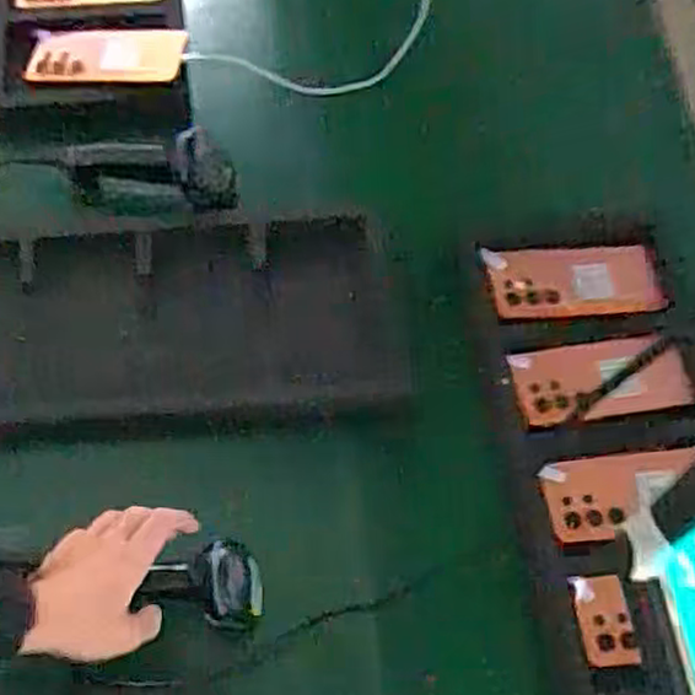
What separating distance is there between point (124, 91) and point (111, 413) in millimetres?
401

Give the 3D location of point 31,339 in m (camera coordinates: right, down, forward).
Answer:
(-0.320, -0.009, 0.839)

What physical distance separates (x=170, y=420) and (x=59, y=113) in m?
0.394

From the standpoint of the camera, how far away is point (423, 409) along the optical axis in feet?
2.812

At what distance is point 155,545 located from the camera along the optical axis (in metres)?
0.597

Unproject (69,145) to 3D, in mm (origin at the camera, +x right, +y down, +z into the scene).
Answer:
(-305, -219, 939)

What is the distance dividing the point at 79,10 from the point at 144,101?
180 millimetres

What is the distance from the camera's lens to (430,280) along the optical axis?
0.925 meters

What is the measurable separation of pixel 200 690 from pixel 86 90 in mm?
683

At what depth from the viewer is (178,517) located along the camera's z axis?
24.68 inches

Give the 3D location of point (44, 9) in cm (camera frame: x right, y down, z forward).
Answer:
(-37.3, -41.0, 107.2)

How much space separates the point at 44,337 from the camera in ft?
2.762

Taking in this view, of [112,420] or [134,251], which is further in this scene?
[134,251]

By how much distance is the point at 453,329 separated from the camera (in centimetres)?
89.7

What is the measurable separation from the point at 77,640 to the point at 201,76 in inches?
26.73

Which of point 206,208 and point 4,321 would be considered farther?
point 206,208

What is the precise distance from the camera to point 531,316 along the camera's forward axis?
0.921m

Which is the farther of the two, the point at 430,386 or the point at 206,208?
the point at 206,208

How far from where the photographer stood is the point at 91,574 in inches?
22.42

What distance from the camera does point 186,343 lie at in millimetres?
870
